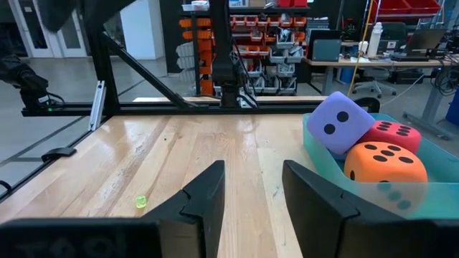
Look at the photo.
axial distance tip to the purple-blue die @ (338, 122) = 24.7cm
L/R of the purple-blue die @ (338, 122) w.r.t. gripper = Right
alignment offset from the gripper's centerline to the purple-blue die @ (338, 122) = Right by 15.6cm; down by 5.8cm
